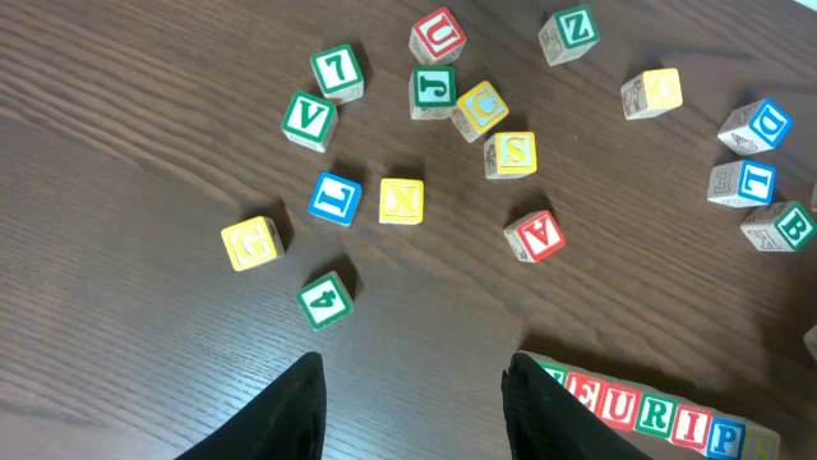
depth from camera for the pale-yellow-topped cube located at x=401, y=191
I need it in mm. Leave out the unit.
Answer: 293
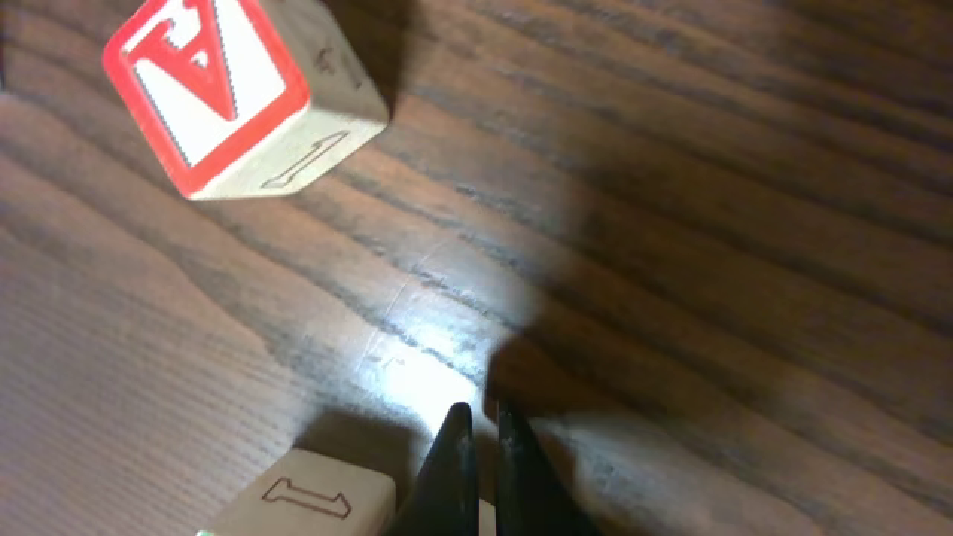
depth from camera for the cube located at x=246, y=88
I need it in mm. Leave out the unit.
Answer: 73
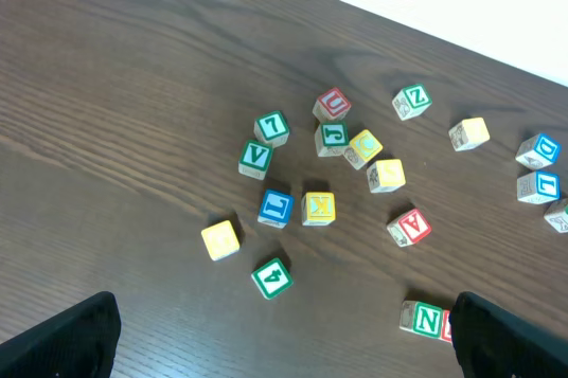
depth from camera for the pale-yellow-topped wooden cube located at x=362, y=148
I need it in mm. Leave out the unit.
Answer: 388
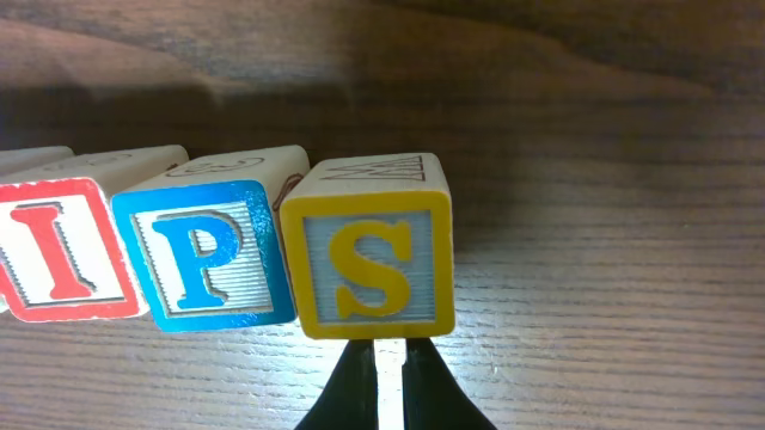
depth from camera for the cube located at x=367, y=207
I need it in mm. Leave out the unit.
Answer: 66
